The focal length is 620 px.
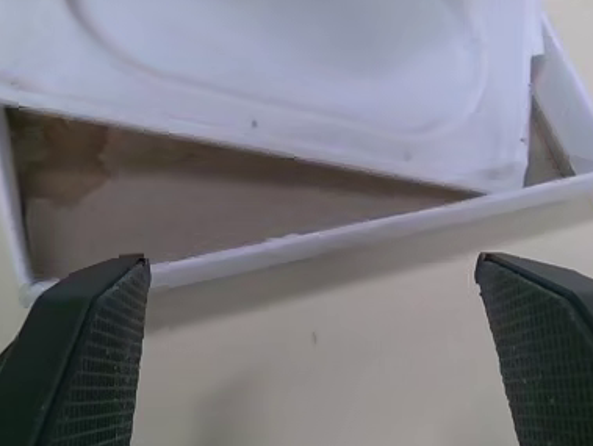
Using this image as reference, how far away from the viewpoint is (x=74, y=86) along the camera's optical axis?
13.3 centimetres

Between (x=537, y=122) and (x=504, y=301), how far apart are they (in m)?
0.14

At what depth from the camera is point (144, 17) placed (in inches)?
5.97

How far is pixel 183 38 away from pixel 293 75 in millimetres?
31

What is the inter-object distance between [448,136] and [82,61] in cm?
10.8

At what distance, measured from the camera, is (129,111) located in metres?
0.14

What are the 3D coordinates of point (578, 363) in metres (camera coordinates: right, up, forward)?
(0.033, -0.017, 0.074)

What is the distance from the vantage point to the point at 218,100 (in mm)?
151

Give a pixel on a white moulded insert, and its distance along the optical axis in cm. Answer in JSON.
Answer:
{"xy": [269, 14], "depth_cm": 17.2}

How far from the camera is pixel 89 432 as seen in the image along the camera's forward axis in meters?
0.07

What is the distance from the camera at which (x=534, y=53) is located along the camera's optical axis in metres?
0.22

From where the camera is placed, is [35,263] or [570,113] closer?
[35,263]

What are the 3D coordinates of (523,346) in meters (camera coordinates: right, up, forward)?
(0.032, -0.018, 0.089)

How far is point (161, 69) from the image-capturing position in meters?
0.15

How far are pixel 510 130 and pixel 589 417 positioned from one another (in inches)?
5.72

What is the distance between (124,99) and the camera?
0.452ft

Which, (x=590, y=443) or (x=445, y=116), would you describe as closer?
(x=590, y=443)

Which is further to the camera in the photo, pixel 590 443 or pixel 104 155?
pixel 104 155
